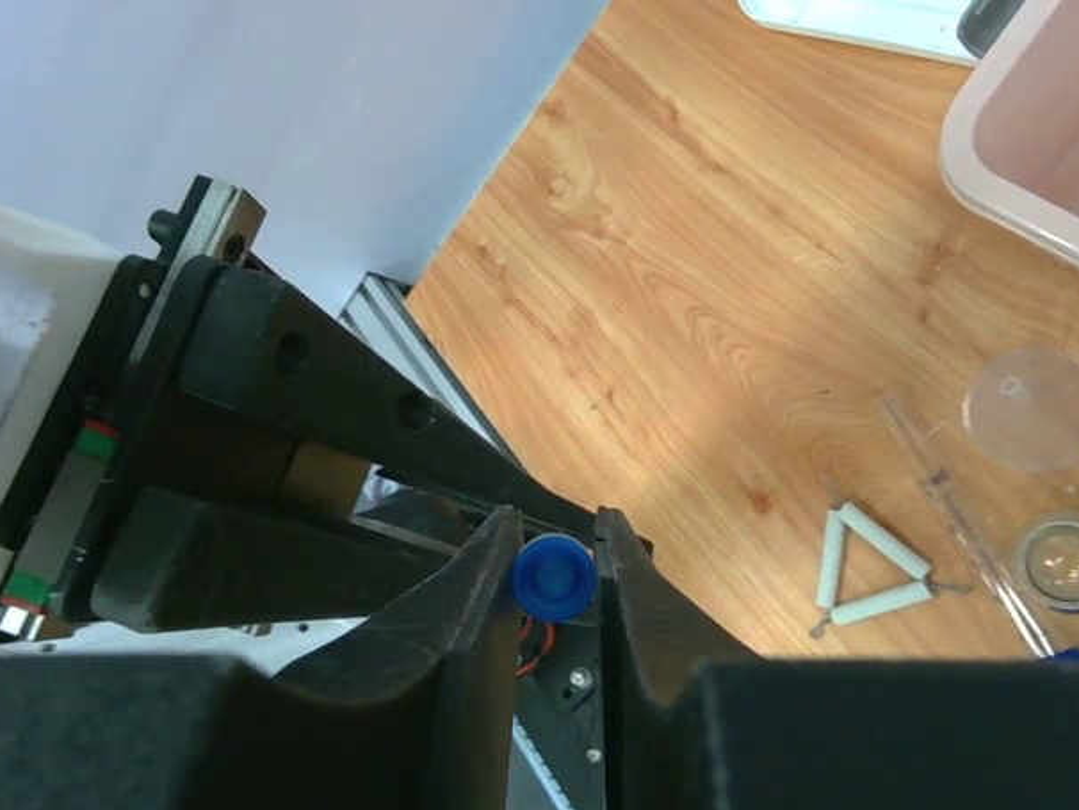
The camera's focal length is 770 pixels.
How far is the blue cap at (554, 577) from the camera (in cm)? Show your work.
Actual size ≈ 1.4 cm
Opposite edges: (554, 534), (554, 622)
Size in the image = 622 − 534 = 88 px
Depth = focal length × actual size ÷ size in the image = 770 × 1.4 ÷ 88 = 12.2 cm
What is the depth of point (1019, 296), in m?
0.397
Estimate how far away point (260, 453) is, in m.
0.139
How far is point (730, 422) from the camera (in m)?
0.482
